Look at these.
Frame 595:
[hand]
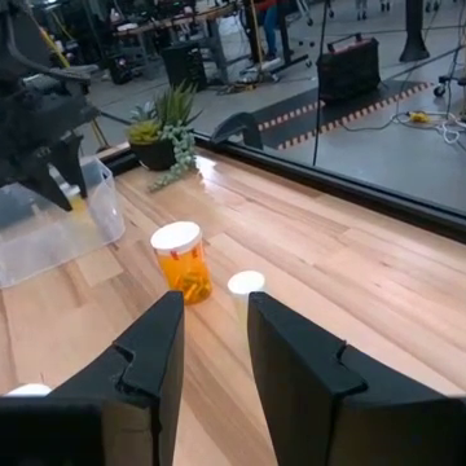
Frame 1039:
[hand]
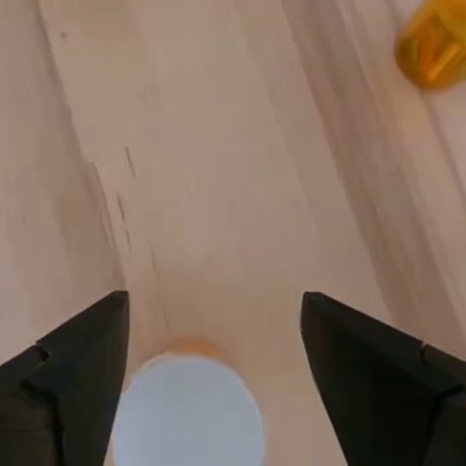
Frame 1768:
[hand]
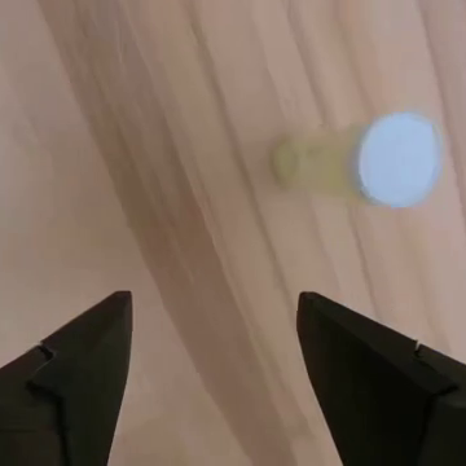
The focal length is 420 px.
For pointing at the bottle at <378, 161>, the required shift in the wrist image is up.
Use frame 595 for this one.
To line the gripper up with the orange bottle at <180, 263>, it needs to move 0.012 m left.
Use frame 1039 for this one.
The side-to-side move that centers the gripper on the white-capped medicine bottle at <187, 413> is 0.009 m left.
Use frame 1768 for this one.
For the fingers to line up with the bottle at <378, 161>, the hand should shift 0.044 m right.
